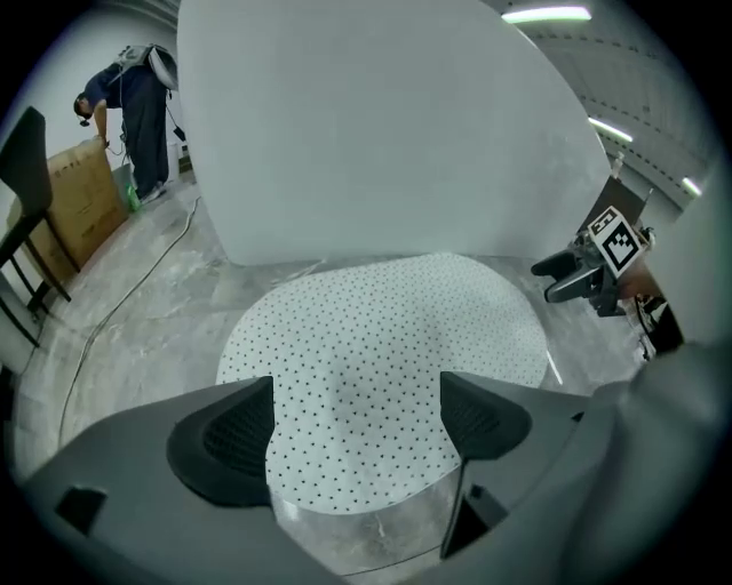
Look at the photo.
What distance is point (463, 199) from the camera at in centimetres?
31.8 cm

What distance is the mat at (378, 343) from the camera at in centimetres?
26.2 cm

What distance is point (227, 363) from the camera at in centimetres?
20.8 cm

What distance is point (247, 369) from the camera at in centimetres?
20.9 cm

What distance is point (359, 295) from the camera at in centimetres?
32.1 cm

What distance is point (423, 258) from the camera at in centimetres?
41.7 cm

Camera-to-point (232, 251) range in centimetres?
31.4 cm

